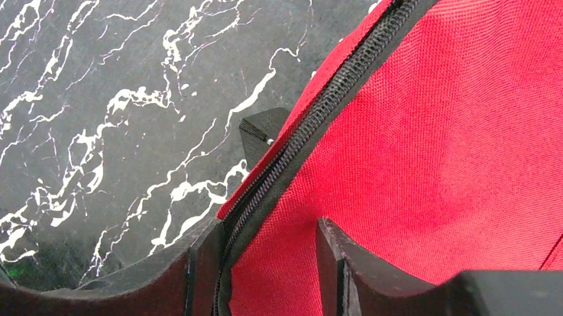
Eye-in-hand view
Operator: If an object at the centre and the bag at (440, 145) were listed from left to right, would the bag at (440, 145) be listed before or after the centre object?
A) before B) after
Robot: B) after
Operator: A person stands in front of the camera, facing it. Which of their hands, right or left, is nearer to the bag at (440, 145)?
A) right B) left
Robot: B) left
